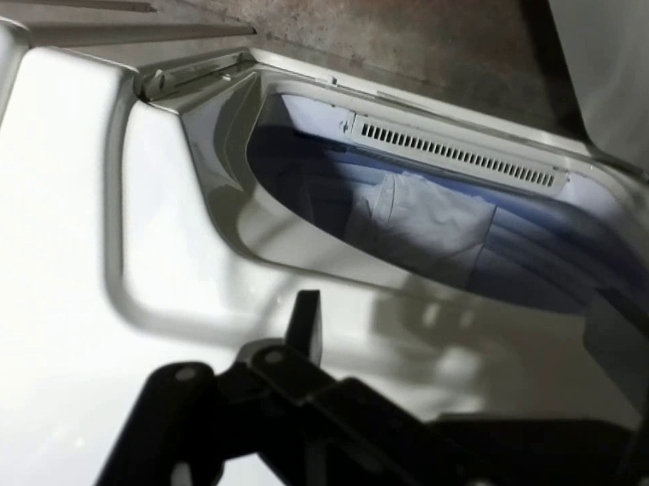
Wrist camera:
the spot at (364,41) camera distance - 41.8 inches.
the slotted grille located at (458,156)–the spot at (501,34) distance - 20.6 inches.
